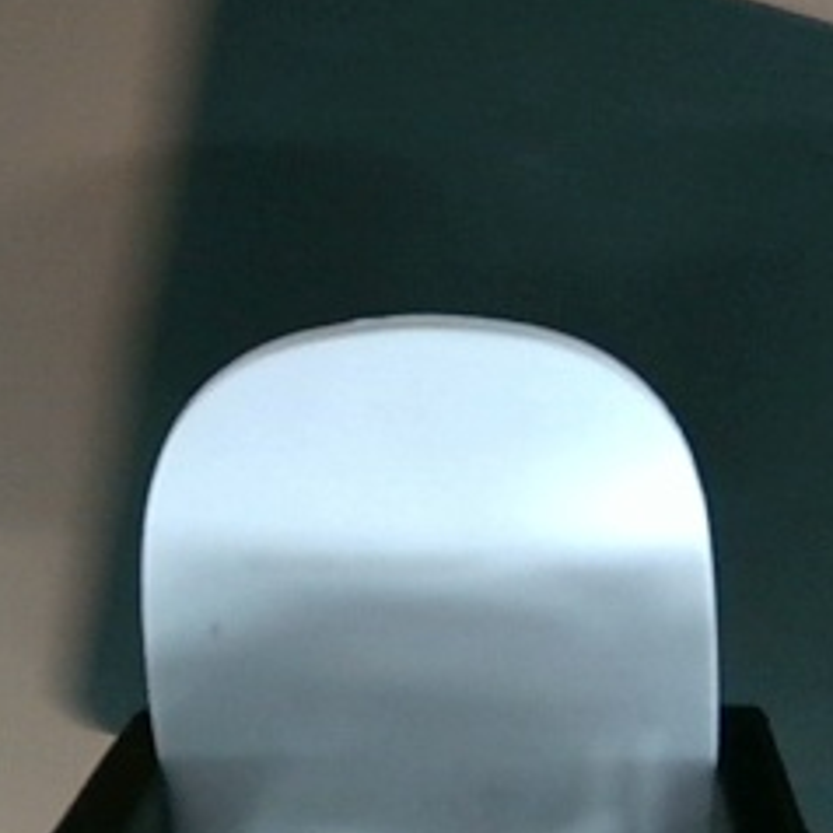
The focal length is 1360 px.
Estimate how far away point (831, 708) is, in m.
0.252
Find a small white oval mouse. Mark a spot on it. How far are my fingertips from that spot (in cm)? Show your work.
Where the fingertips would meet: pixel (450, 769), depth ~ 16.4 cm
Small white oval mouse: pixel (435, 642), depth ~ 13.6 cm
Forward = object depth - fingertip depth = 13.6 - 16.4 = -2.8 cm
Right of the fingertips ~ 0.0 cm
Down from the fingertips ~ -2.3 cm
Distance = sqrt(forward**2 + right**2 + down**2) = sqrt((-2.8)**2 + 0.0**2 + (-2.3)**2) = 3.6 cm
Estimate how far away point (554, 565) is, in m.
0.135
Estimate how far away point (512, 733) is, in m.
0.139
